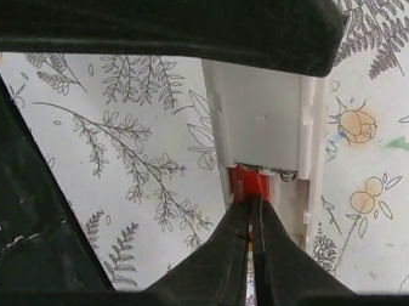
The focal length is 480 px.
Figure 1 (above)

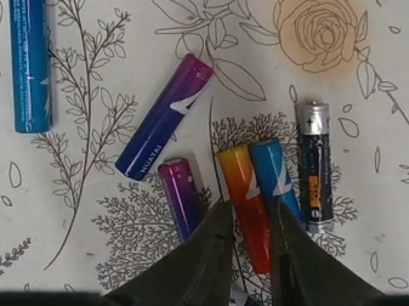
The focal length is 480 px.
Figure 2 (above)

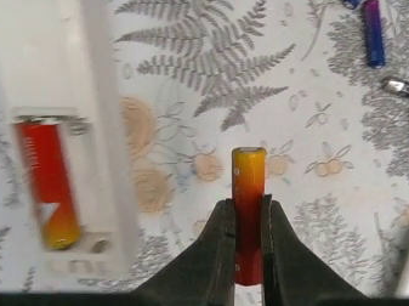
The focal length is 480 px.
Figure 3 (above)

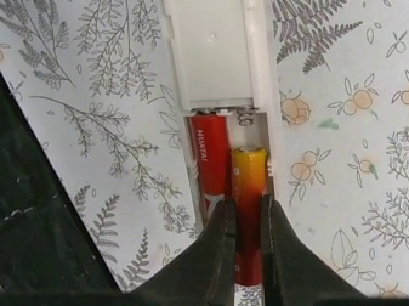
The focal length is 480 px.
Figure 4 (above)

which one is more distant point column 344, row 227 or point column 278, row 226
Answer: Point column 344, row 227
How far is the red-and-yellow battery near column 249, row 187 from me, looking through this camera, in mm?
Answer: Around 141 mm
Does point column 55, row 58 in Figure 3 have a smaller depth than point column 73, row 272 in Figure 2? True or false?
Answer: True
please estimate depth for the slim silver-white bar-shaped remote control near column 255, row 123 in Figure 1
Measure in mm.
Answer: Around 115 mm
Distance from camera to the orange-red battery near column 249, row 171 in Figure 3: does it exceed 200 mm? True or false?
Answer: False
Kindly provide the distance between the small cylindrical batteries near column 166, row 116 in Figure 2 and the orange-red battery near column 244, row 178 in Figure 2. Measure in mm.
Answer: Around 31 mm
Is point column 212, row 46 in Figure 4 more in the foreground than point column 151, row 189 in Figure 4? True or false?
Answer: True
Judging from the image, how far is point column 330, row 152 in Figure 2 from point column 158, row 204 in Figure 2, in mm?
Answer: Around 60 mm
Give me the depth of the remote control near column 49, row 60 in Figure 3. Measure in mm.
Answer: Around 133 mm
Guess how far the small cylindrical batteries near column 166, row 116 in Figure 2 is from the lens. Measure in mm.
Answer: Around 148 mm
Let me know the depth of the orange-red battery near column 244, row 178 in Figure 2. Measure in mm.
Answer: Around 151 mm
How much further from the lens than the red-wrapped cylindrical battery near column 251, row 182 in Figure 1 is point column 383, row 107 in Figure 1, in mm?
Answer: Around 97 mm
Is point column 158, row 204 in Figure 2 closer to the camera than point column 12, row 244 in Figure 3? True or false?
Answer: True
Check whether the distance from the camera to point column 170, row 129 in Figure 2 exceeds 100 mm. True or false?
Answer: True
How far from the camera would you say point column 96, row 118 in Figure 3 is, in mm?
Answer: Around 139 mm
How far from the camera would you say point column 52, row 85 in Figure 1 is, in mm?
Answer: Around 260 mm
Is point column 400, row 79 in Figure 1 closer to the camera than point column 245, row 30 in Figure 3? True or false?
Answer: True
